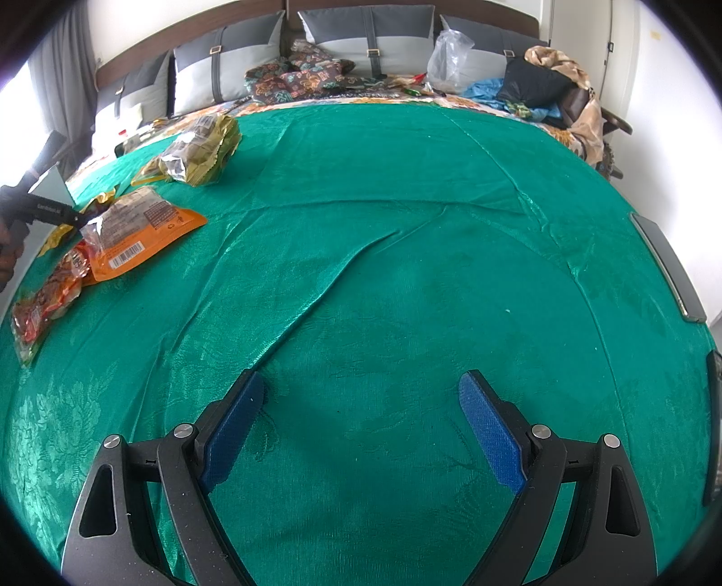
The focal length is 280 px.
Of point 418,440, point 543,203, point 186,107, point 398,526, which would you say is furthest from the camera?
point 186,107

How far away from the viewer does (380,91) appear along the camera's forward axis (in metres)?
0.724

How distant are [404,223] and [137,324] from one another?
18.7 centimetres

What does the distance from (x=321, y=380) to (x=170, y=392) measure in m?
0.078

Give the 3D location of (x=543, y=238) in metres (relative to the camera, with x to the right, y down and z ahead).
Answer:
(0.141, -0.044, 0.172)

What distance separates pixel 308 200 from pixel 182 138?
0.501 ft

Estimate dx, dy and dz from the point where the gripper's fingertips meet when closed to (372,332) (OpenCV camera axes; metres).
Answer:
(0.007, -0.020, 0.001)

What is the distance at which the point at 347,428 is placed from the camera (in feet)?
0.338

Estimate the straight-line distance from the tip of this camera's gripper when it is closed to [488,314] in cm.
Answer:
7.4

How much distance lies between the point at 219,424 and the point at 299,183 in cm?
20.0

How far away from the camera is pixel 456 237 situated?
171mm

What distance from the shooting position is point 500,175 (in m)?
0.231

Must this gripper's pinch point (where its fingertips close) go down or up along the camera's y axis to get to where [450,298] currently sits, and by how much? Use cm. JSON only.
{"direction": "up", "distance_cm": 3.6}

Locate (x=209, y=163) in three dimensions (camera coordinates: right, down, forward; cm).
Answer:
(-12.8, -11.6, 19.7)

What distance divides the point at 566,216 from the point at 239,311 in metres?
0.274

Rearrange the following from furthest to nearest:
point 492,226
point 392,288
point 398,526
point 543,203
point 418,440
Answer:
1. point 543,203
2. point 492,226
3. point 392,288
4. point 418,440
5. point 398,526

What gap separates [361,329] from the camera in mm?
131

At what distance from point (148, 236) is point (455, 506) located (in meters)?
0.255

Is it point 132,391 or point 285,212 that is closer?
point 132,391

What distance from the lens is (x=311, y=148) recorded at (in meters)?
0.266

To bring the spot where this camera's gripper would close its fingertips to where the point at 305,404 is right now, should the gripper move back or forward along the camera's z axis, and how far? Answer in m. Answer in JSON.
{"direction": "back", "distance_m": 0.019}

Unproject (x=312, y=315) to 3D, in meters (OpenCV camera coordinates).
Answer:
(-0.022, 0.009, 0.137)

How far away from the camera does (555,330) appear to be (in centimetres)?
12.5

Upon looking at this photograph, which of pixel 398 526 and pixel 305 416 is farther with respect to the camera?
pixel 305 416

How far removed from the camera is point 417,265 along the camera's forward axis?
15.6 centimetres

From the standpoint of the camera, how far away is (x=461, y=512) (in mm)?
78

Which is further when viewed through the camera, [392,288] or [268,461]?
[392,288]
